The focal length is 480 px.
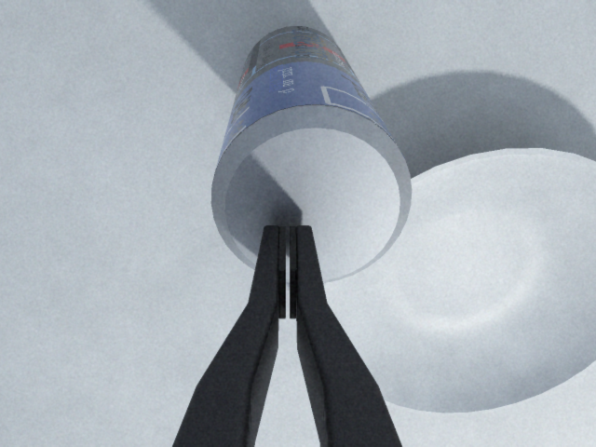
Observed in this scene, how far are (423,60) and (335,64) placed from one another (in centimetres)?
9.2

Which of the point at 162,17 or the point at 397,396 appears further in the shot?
the point at 397,396

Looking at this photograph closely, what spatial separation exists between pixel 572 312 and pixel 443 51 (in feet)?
0.60

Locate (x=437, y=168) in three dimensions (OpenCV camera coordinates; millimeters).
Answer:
(64, -26, 221)

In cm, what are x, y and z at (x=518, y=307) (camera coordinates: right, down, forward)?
(14.3, 5.5, 31.2)

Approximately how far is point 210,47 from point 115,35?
45 mm

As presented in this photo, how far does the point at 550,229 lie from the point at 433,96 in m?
0.11

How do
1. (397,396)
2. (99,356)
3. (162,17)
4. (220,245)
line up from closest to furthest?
(162,17) < (220,245) < (397,396) < (99,356)

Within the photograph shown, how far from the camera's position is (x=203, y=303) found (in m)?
0.31

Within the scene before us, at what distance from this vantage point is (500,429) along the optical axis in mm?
385

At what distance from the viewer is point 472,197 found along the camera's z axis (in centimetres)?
27.1

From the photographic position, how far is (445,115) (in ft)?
0.82

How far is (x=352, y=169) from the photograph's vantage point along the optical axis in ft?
0.39

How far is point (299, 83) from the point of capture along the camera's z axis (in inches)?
5.18

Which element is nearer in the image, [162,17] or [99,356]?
[162,17]

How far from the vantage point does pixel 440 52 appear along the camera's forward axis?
0.768 ft

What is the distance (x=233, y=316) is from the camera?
31.4cm

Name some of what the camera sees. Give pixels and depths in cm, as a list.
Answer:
- can (308, 157): 11.5 cm
- bowl (501, 281): 30.3 cm
